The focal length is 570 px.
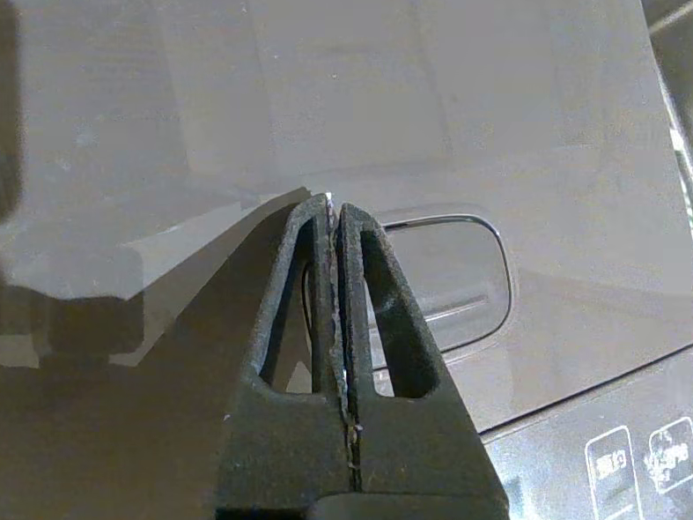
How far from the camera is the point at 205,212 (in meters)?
0.157

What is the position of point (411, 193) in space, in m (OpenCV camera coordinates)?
(0.020, -0.021, 0.182)

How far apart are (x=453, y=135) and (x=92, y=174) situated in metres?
0.113

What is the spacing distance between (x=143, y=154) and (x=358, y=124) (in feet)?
0.219

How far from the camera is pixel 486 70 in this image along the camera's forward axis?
0.649ft

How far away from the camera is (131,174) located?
149mm

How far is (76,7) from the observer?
0.460 feet

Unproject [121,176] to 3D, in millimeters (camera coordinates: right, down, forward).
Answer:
(-61, -22, 147)

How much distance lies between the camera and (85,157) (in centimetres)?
14.2

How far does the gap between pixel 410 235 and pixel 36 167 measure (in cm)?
10.7

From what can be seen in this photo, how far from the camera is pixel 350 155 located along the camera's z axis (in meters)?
0.176

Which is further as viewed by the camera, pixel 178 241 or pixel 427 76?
pixel 427 76

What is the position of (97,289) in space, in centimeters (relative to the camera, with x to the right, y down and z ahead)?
(-6.3, 0.8, 13.9)

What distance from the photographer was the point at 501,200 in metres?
0.195

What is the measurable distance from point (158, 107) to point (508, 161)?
0.378 ft

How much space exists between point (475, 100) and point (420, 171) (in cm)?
3.3

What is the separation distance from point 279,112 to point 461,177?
0.209 feet

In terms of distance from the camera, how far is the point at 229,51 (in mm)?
161

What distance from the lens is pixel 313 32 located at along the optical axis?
0.171 m
